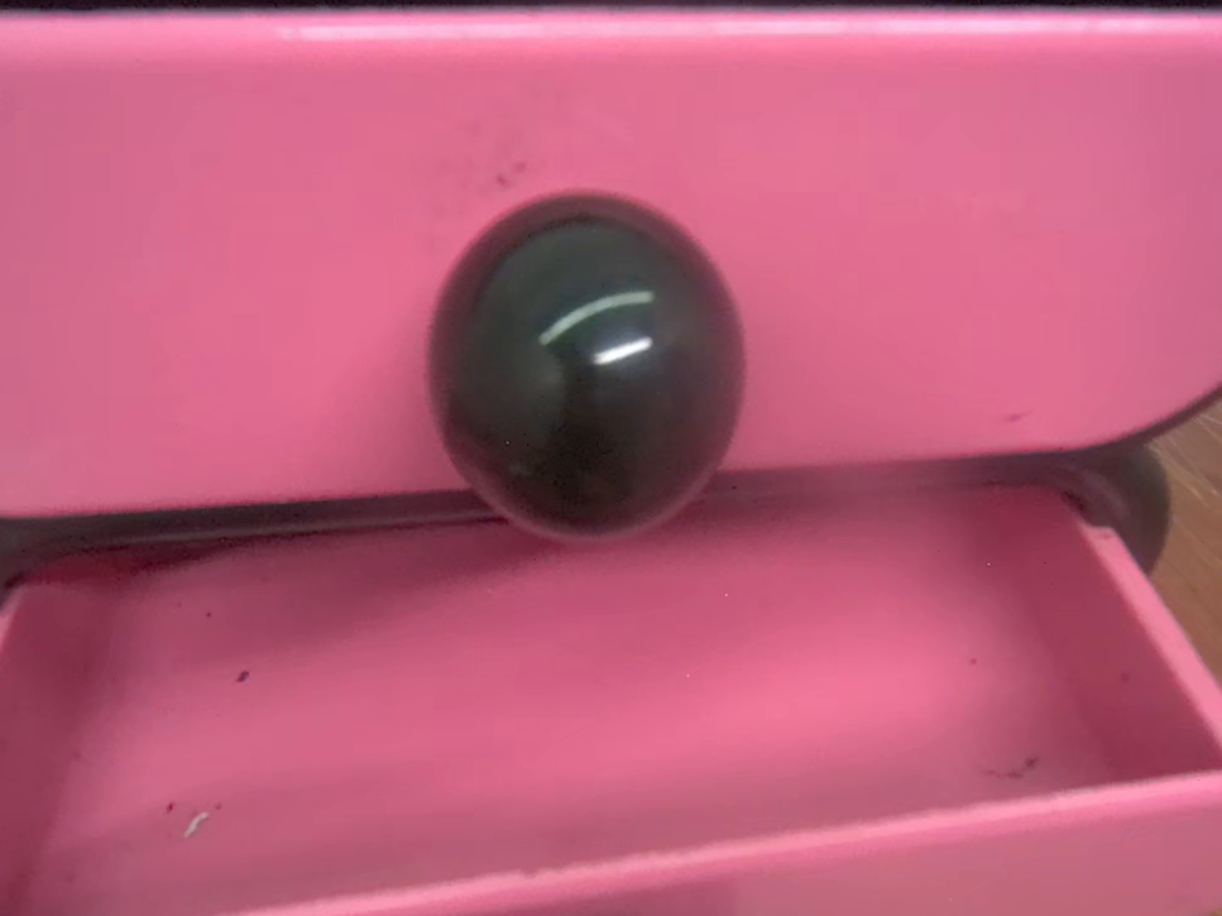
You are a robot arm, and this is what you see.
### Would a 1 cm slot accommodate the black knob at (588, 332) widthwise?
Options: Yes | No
No

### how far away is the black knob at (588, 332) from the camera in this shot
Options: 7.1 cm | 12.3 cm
7.1 cm

